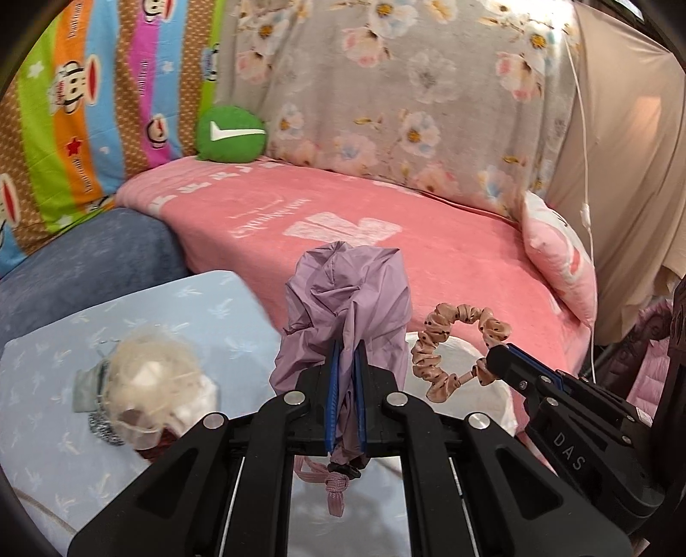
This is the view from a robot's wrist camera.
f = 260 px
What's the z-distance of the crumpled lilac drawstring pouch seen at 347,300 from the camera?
12.7 cm
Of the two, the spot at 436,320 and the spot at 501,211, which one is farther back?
the spot at 501,211
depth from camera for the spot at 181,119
80.9 cm
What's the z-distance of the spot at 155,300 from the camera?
38.7 cm
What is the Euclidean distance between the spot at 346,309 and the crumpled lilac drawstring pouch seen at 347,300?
1.0 cm
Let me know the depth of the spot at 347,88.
82.0 cm
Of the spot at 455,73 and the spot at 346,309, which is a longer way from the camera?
the spot at 455,73
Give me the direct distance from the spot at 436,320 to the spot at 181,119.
123.7 cm
